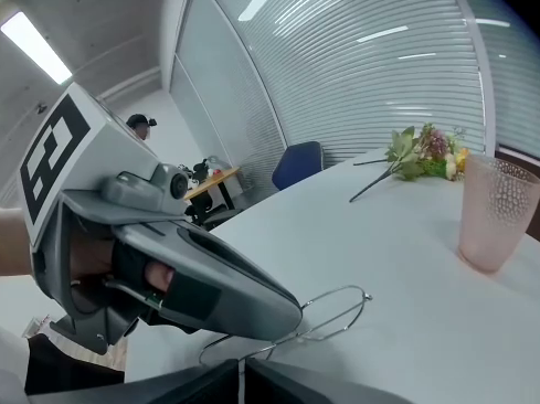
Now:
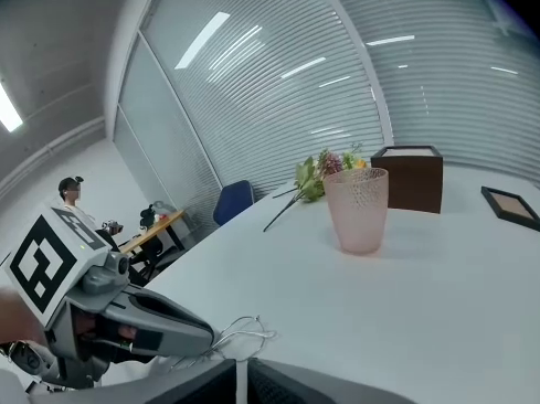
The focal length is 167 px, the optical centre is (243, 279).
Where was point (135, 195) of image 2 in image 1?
[189, 149]
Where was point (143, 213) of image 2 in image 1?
[196, 167]
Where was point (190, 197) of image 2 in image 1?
[248, 153]
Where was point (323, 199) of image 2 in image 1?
[422, 180]
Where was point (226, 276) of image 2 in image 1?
[302, 248]
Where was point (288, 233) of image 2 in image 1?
[384, 211]
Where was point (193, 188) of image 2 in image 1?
[253, 144]
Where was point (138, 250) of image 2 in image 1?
[188, 203]
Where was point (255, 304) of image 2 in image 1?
[348, 298]
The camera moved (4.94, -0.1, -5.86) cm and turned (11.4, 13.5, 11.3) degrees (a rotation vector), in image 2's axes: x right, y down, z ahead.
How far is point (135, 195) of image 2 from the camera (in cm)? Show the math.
Same point in image 1: (189, 149)
Lens distortion: too large to triangulate
Depth by eye: about 246.7 cm
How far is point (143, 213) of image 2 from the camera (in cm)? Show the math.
Same point in image 1: (196, 167)
Lens distortion: too large to triangulate
Depth by eye: about 254.0 cm
